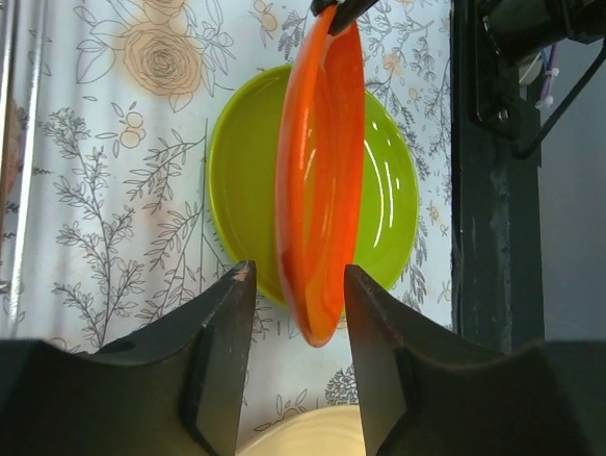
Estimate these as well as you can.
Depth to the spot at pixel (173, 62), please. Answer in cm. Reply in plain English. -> The camera sees the spot at pixel (173, 62) at a depth of 21.8 cm.
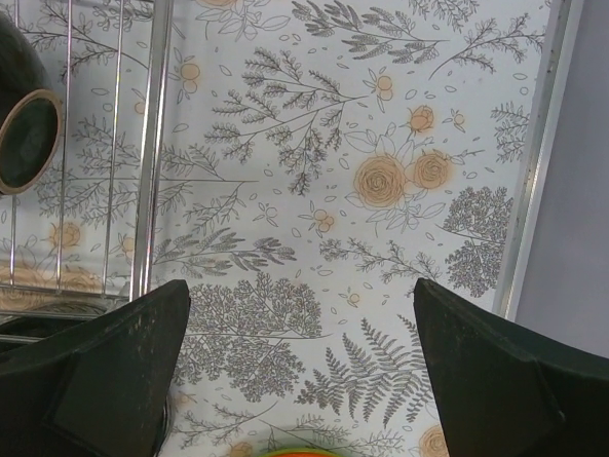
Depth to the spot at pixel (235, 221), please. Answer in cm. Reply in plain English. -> The camera sees the spot at pixel (235, 221) at a depth of 30.0 cm.
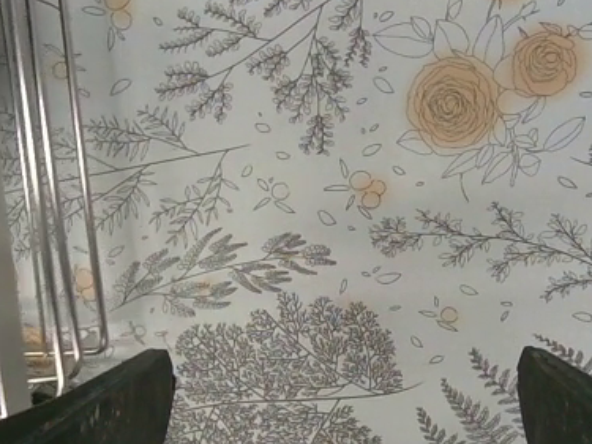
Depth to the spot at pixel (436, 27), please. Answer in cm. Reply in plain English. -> The camera sees the spot at pixel (436, 27) at a depth of 26.7 cm.
